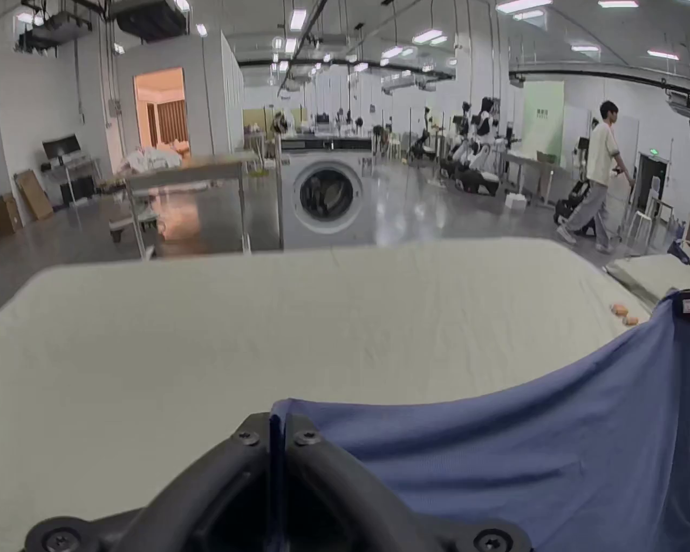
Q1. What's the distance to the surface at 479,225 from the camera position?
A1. 10.7 ft.

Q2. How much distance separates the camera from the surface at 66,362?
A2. 1.3 ft.

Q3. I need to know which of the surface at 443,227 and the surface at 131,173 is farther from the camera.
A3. The surface at 443,227.

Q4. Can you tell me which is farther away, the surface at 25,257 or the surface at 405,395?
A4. The surface at 25,257.

